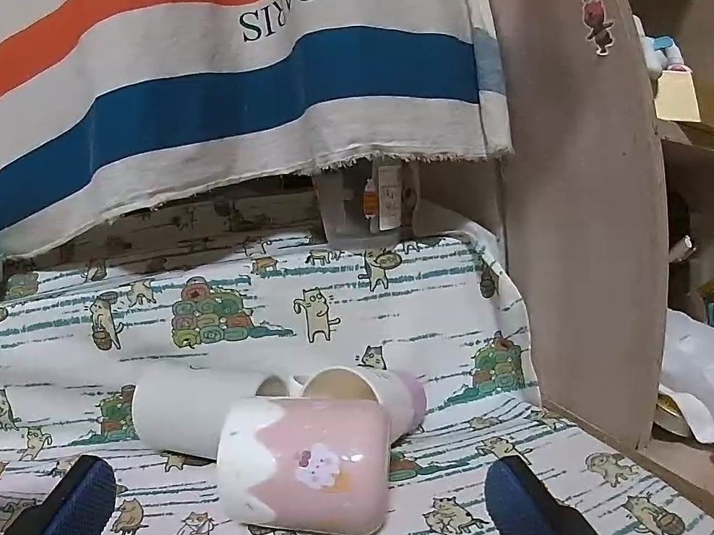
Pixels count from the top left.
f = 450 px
Operator: Looking at the pink cup at (300,463), how wide is it? (in inches) No need to be exact. Answer in a sentence.
Robot: The real-world width of the pink cup at (300,463) is close to 4 inches.
Operator: Need depth of the pink cup at (300,463) from the camera. (in inches) No need to be exact. Answer in a sentence.
Robot: The depth of the pink cup at (300,463) is 9 inches.
Operator: What's the depth to the white cup at (183,404)? (in inches) No need to be exact. Answer in a sentence.
Robot: From the viewpoint of this photo, the white cup at (183,404) is 13 inches away.
